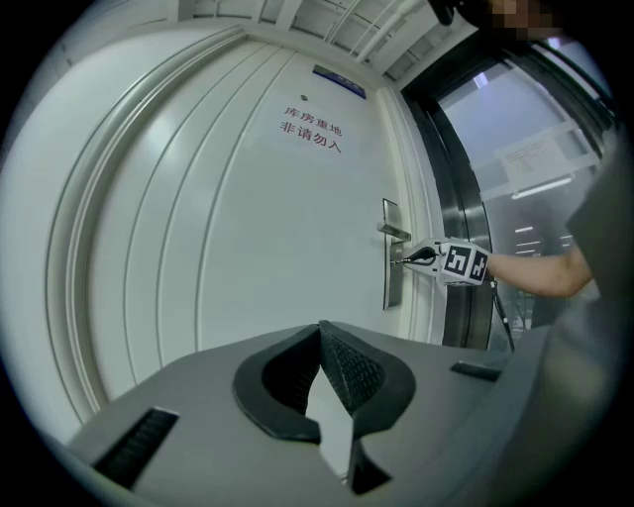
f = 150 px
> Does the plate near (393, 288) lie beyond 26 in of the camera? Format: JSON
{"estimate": false}
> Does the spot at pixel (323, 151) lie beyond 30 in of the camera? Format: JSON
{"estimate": false}
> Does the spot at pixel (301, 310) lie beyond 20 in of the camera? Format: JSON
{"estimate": false}
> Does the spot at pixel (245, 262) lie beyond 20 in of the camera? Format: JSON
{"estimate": false}
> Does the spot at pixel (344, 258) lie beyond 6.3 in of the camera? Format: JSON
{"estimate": true}
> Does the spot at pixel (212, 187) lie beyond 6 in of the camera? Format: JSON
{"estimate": true}
